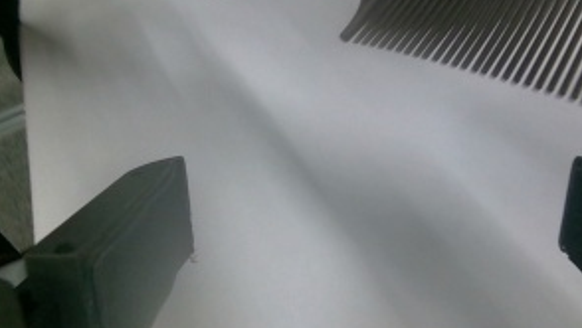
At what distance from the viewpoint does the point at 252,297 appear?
199 mm

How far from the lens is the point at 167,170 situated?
0.295ft

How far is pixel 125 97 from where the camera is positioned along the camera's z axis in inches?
11.25

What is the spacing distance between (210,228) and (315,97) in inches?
3.86

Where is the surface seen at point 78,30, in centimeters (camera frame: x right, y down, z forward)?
(-15.9, -10.1, 33.7)

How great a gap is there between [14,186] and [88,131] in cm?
102.7

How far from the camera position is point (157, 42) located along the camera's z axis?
1.027 feet

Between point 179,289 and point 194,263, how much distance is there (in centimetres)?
1.3

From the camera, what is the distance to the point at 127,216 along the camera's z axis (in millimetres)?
73

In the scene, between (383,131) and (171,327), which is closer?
(171,327)

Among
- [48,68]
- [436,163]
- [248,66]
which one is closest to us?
[436,163]

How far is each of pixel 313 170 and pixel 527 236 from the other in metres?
0.109

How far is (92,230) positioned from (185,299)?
14.6 centimetres

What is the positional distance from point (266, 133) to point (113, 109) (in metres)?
0.103

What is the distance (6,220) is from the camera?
1.086m

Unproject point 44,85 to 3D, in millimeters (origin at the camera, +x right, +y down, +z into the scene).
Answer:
(-165, -53, 306)

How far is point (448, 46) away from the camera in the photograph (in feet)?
0.393

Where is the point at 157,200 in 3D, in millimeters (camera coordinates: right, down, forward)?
(-24, 7, 81)

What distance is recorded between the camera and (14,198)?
111.8 centimetres

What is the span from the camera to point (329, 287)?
195 millimetres

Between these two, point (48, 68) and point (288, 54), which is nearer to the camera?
point (288, 54)

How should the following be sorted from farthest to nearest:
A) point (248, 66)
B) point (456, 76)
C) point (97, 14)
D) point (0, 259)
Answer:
point (0, 259) → point (97, 14) → point (248, 66) → point (456, 76)

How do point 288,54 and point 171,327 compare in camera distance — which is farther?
point 288,54
